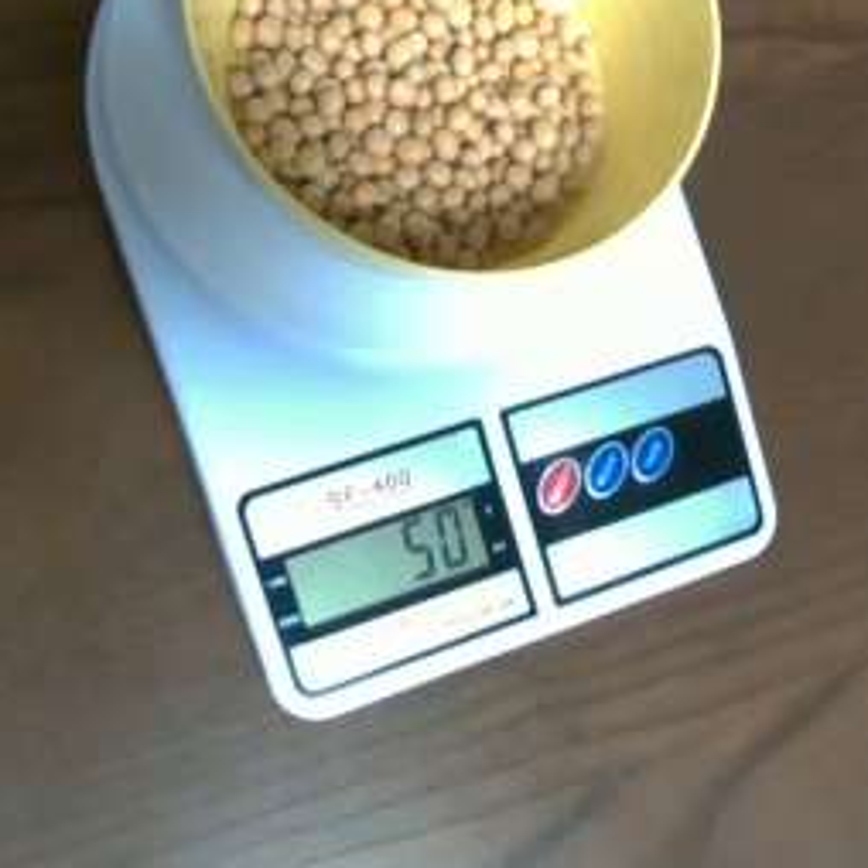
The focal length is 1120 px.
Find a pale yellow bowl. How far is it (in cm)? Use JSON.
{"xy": [668, 80], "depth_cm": 26.2}
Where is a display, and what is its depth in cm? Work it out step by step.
Location: (422, 548)
Endpoints: (300, 591), (481, 531)
Apparent size = √((481 - 300)² + (591 - 531)²) = 191 px
True size ≈ 5.0 cm
Depth = focal length × true size / apparent size = 1120 × 5.0 / 191 = 29.3 cm
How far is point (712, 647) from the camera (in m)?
0.328
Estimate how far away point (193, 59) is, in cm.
22.0
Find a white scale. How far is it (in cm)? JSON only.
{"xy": [483, 480], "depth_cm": 29.5}
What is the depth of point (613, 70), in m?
0.280
